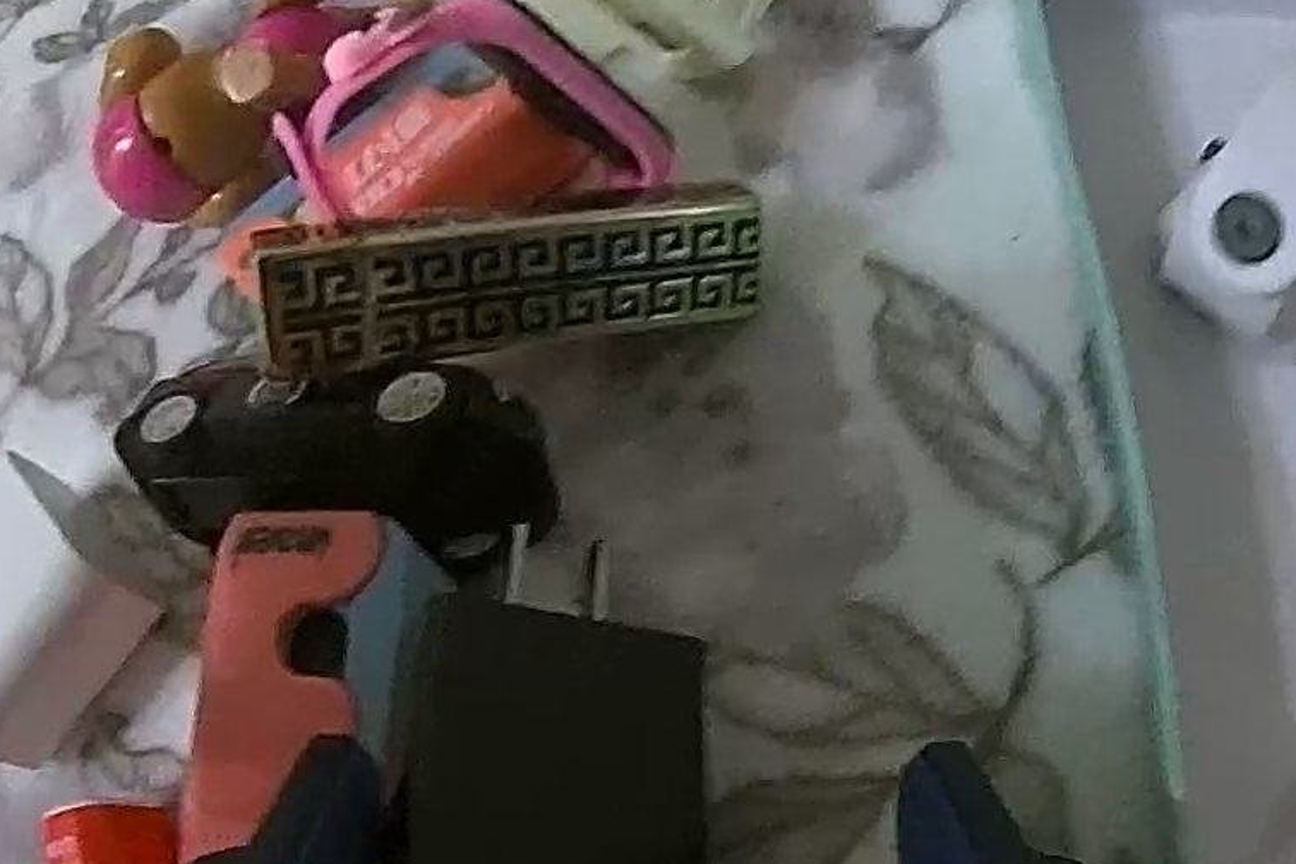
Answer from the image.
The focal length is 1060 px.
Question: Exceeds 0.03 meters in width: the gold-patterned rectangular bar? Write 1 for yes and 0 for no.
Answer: 0

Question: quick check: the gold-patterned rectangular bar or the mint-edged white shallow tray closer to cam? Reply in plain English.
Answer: Looks like the mint-edged white shallow tray.

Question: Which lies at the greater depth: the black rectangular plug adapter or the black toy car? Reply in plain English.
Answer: the black toy car

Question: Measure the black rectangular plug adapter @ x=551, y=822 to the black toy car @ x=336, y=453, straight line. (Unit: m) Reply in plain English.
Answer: About 0.064 meters.

